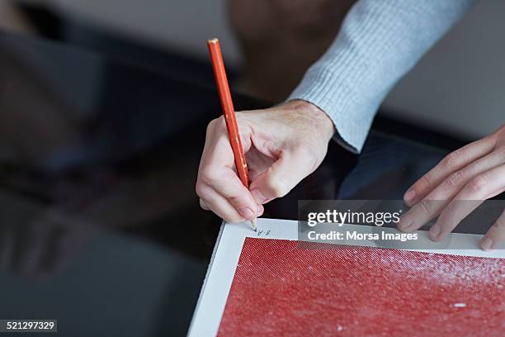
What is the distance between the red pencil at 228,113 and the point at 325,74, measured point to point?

About 16.1 cm, straight-line.

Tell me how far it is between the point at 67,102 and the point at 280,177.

About 35.8 cm.

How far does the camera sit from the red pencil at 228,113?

I'd estimate 79.7 cm.

